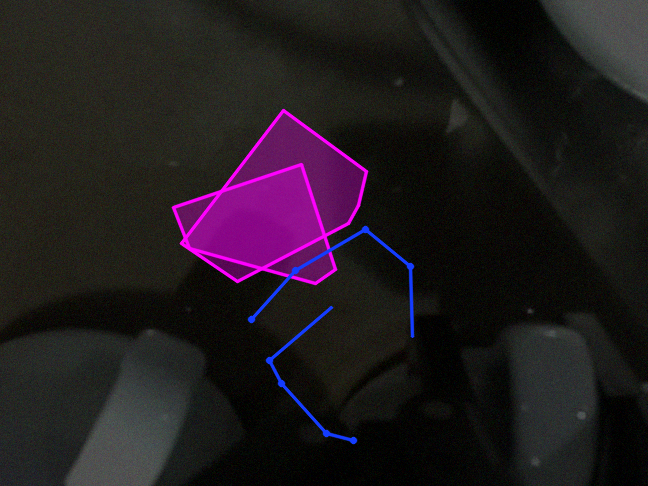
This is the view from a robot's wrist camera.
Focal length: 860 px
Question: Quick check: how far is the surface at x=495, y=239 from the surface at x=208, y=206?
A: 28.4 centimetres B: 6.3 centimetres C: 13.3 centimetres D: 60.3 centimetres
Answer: B

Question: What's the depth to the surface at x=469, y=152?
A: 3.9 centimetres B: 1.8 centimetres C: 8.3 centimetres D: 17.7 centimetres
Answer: D

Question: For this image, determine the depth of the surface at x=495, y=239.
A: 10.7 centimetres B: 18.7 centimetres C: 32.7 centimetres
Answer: B

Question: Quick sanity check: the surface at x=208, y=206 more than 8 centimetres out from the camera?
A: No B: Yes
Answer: B

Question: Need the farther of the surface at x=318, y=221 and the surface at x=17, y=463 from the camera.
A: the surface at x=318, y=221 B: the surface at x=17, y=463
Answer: A

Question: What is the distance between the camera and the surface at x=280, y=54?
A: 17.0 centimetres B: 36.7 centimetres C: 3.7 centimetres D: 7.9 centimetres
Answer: A

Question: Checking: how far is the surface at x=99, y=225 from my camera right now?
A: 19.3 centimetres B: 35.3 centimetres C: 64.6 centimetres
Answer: A

